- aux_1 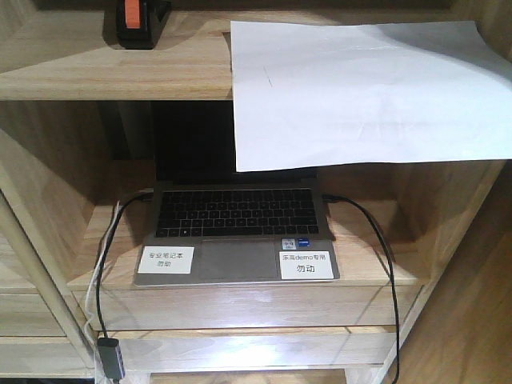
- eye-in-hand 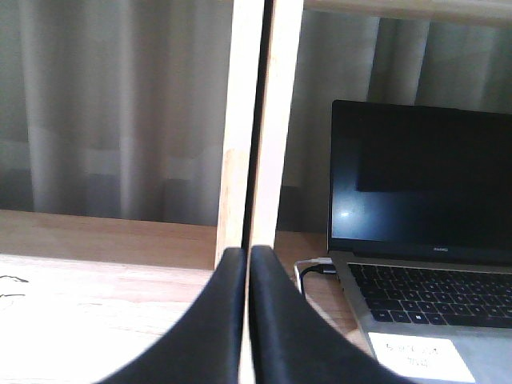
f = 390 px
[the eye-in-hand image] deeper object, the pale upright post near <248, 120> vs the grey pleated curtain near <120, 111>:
The grey pleated curtain.
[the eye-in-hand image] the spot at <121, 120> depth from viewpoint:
24.7 inches.
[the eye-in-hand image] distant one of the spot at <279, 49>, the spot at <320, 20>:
The spot at <320, 20>.
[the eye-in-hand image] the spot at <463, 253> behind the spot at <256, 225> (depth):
10.4 inches.
